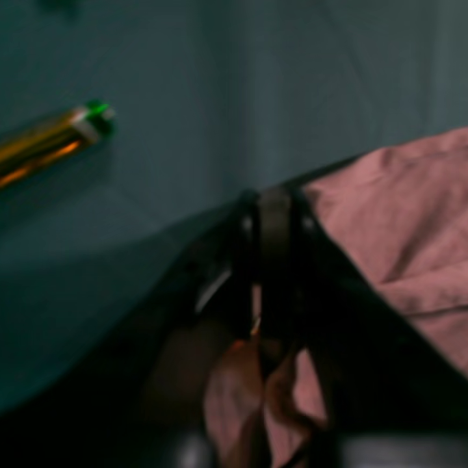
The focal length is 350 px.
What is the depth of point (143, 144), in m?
0.158
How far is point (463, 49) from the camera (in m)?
0.243
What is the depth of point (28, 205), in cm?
14.2
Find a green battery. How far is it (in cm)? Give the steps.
Pixel: (5, 163)
Edge pixels: (32, 127), (49, 165)
Span in the image = √((49 - 32)² + (165 - 127)²) = 42 px
Real span ≈ 1.6 cm
Depth = focal length × real span / span in the image = 350 × 1.6 / 42 = 13.3 cm
